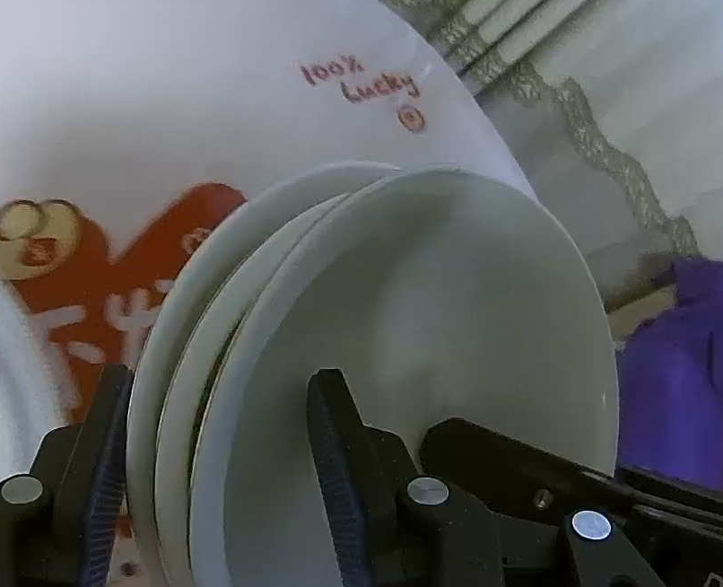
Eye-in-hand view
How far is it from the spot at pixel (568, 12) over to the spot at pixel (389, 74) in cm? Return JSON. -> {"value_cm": 66.2}
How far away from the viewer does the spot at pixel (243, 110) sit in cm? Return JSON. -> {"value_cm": 35.9}
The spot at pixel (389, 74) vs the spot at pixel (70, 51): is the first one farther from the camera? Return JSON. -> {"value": true}
